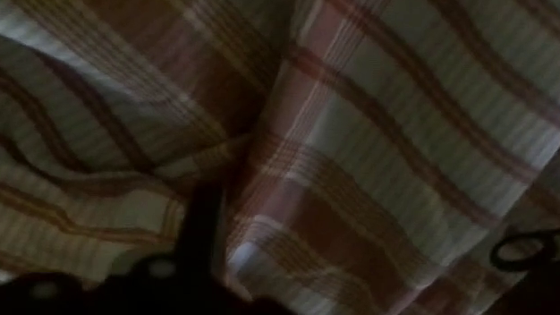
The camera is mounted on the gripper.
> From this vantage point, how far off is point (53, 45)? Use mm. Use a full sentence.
Point (53, 45) lies at roughly 254 millimetres from the camera.
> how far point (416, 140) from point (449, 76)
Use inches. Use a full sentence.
distance from point (416, 140) to point (449, 76) is roughly 1.3 inches
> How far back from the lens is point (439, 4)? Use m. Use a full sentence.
The camera sees point (439, 4) at a depth of 0.274 metres.
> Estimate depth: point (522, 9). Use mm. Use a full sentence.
The range from the camera to point (522, 9) is 267 millimetres.
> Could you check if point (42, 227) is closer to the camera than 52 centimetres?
yes
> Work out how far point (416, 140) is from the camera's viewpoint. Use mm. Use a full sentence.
Looking through the camera, point (416, 140) is about 303 millimetres away.
